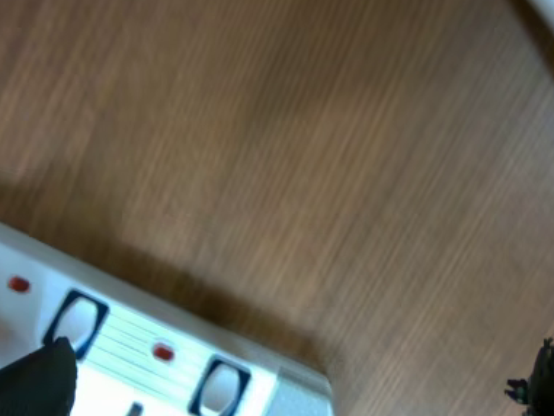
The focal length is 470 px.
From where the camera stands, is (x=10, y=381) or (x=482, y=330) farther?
(x=482, y=330)

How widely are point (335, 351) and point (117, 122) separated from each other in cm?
11.9

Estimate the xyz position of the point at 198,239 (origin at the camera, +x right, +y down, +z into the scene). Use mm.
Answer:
(-29, 12, 181)

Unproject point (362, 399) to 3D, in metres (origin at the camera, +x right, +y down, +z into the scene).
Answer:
(0.034, 0.075, 0.184)

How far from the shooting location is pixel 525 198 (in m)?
0.17

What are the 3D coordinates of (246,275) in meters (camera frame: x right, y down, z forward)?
(-0.011, 0.026, 0.181)

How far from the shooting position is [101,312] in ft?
0.54

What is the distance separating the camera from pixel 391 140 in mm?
170

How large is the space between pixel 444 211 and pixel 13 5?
175 millimetres

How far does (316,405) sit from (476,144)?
0.11m

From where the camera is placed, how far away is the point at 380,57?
0.17 m

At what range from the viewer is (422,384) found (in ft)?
0.59

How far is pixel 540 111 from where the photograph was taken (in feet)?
0.54

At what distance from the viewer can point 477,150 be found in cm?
16.8

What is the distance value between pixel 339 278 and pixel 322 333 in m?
0.02

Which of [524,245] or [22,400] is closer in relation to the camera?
[22,400]

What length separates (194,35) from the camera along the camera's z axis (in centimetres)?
17.1

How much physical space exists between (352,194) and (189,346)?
79mm

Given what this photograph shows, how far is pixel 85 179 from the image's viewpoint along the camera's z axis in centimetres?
18.1

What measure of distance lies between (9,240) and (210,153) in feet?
0.25

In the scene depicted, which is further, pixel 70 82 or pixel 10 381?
pixel 70 82
